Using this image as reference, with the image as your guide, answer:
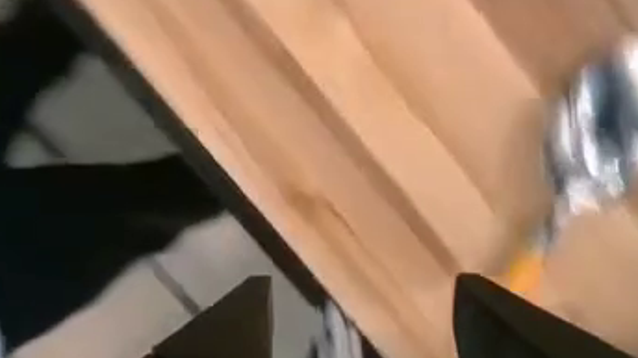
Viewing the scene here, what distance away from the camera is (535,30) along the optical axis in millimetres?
239

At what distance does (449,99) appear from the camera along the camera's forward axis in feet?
0.892

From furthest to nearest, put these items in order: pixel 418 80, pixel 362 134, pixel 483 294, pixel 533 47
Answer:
1. pixel 362 134
2. pixel 418 80
3. pixel 533 47
4. pixel 483 294

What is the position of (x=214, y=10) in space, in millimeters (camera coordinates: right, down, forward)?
(-54, -86, 309)

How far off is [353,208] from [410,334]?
91 mm

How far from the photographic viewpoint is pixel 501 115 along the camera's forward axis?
26.4 centimetres

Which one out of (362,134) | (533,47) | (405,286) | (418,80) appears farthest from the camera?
(405,286)

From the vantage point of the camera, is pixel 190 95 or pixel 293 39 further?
pixel 190 95

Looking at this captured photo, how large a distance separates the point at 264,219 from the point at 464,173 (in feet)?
0.454

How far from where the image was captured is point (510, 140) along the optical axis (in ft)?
0.878

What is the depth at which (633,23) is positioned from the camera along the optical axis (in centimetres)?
22.2

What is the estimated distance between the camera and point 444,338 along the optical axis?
0.349m

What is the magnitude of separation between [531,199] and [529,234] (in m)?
0.020

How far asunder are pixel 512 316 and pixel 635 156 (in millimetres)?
189

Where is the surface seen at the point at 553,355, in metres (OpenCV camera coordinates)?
(0.029, 0.022, 0.073)

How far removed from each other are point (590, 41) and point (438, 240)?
0.413 feet

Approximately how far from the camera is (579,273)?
0.932 feet

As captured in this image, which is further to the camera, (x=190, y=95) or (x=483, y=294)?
(x=190, y=95)

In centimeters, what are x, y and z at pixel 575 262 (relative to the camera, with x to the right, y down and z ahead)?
(12.1, 3.9, 28.2)

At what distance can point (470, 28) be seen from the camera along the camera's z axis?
251 mm

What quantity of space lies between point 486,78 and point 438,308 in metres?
0.142

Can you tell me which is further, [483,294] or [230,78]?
[230,78]

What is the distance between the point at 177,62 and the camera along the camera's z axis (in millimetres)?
339
